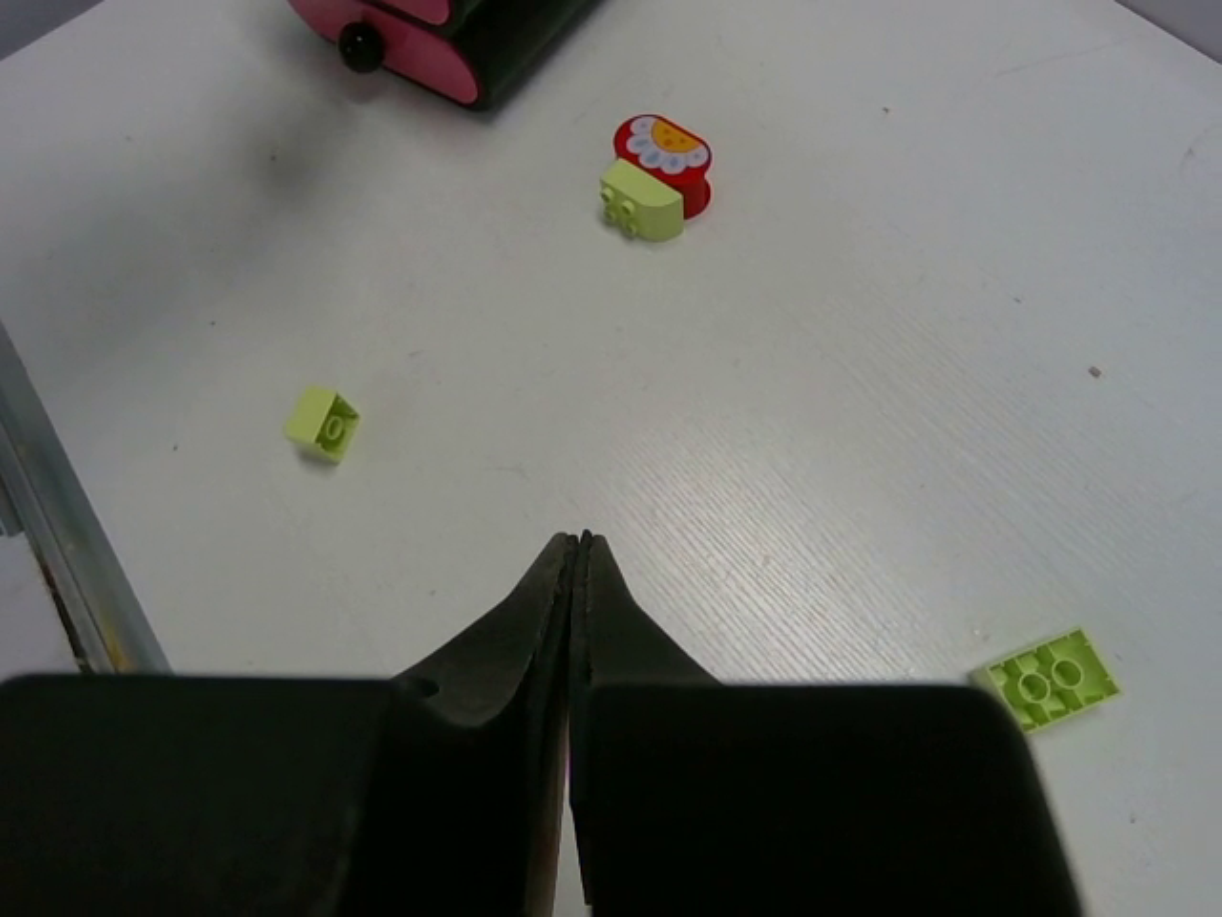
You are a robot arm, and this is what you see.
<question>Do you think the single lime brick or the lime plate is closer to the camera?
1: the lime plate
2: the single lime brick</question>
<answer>1</answer>
